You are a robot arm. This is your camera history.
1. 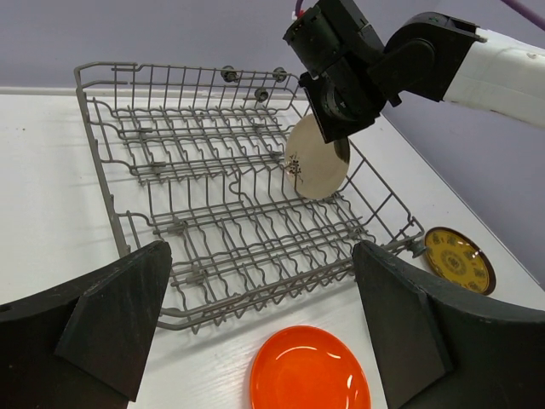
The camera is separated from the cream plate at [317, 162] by 58.5 cm.
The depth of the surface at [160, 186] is 51.7 cm.
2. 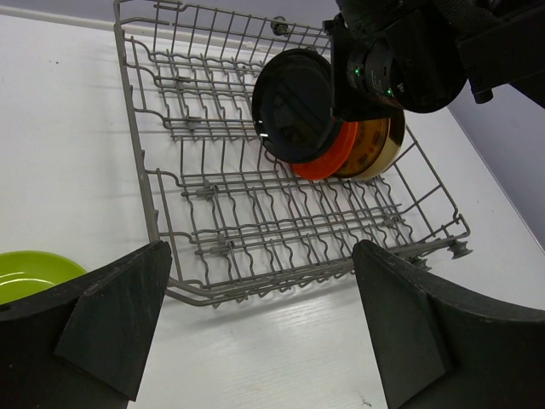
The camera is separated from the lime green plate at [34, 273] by 32.5 cm.
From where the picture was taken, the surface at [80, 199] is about 38.4 cm away.
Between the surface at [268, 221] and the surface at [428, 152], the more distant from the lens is the surface at [428, 152].
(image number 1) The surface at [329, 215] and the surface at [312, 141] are 13.5 cm apart.
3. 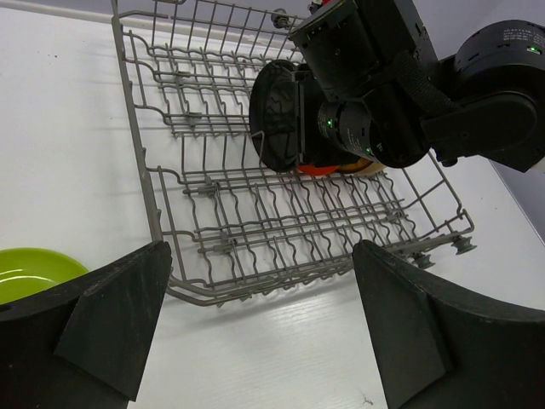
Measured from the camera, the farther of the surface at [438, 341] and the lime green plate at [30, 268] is the lime green plate at [30, 268].
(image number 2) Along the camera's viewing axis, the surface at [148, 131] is 46.5 cm out.
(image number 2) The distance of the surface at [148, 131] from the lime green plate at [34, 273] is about 23.0 cm.
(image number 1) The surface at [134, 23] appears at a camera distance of 56.1 cm.
